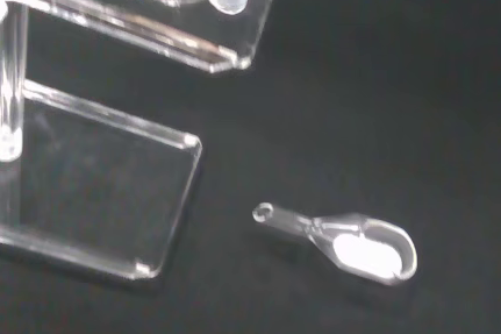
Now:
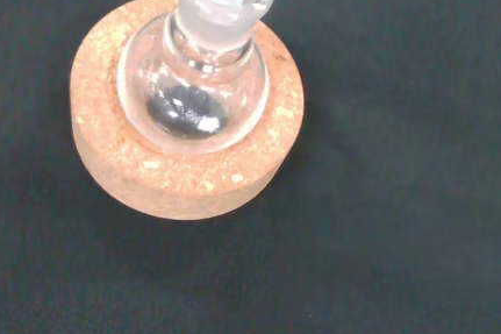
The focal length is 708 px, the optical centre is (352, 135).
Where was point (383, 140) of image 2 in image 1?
out of view
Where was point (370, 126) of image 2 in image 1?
out of view
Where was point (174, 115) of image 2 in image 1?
out of view
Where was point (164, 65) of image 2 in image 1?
out of view
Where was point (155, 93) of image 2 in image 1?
out of view
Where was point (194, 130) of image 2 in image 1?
out of view
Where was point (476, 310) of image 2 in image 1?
out of view
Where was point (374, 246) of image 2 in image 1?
out of view
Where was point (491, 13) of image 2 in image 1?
[294, 318]
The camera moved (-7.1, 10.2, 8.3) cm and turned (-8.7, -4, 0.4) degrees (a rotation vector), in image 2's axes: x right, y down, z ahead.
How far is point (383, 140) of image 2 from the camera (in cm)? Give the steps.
Match in image 1: out of view, so can't triangulate
Estimated depth ~ 29.6 cm
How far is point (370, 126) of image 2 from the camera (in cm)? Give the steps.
Match in image 1: out of view, so can't triangulate
Estimated depth ~ 29.7 cm
